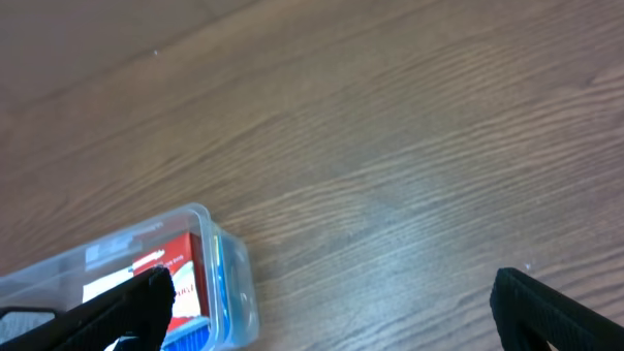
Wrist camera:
lateral delta fingertips to the container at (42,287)
left: 31.9 cm
Report the container's offset above or below the gripper's aim line in the tool frame.
down: 20.8 cm
Would the container remain out ahead of the end effector after it moves 15 cm forward? Return a boolean.
true
